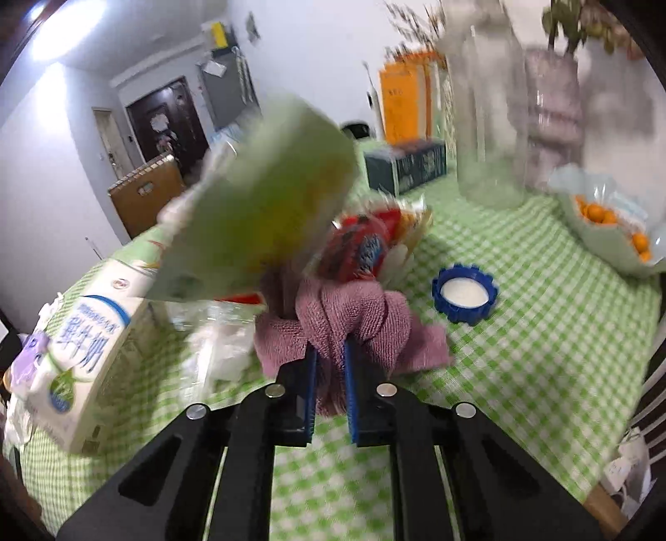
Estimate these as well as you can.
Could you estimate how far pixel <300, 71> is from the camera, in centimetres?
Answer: 110.7
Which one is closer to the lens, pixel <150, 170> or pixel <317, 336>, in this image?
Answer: pixel <317, 336>
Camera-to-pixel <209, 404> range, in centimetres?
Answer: 16.7
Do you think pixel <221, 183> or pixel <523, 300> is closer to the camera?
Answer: pixel <221, 183>
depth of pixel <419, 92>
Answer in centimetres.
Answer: 42.8
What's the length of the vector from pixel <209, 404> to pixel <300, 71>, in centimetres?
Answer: 157.6
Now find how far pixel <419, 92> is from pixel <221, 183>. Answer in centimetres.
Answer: 55.7
